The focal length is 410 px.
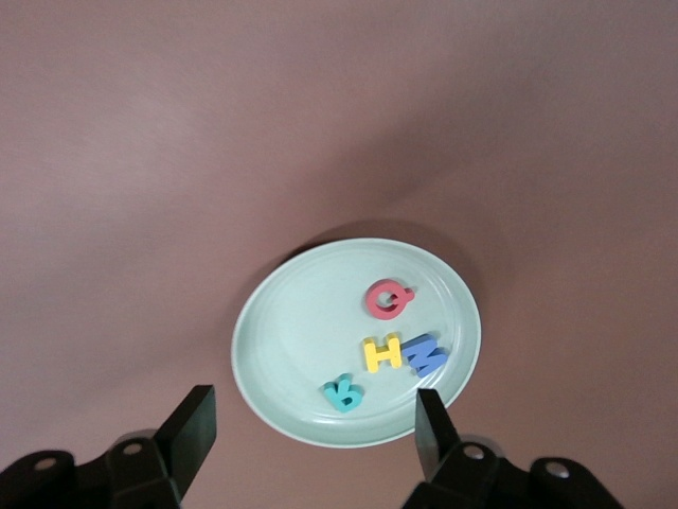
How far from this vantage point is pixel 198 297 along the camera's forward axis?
324 millimetres

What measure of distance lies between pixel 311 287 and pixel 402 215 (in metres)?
0.090

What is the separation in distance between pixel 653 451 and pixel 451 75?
0.463 m

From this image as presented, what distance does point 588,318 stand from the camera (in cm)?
37.0

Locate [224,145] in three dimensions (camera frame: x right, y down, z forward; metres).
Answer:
(-0.081, -0.078, 0.281)

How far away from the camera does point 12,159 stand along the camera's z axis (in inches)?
10.65

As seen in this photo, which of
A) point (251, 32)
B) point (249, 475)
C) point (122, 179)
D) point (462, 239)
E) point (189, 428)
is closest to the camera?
point (189, 428)

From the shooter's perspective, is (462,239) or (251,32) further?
(462,239)

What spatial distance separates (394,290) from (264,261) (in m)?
0.104

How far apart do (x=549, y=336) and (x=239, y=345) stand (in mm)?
275

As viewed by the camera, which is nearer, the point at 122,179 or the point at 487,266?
the point at 122,179

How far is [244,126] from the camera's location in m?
0.278

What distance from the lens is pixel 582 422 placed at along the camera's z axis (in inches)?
16.60

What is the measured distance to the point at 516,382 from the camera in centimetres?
39.1

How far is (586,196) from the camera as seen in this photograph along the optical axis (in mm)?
323

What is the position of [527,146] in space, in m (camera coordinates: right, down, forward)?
(0.137, -0.083, 0.303)

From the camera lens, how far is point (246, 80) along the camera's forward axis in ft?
0.874

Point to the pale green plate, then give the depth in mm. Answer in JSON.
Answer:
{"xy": [298, 330], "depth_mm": 341}
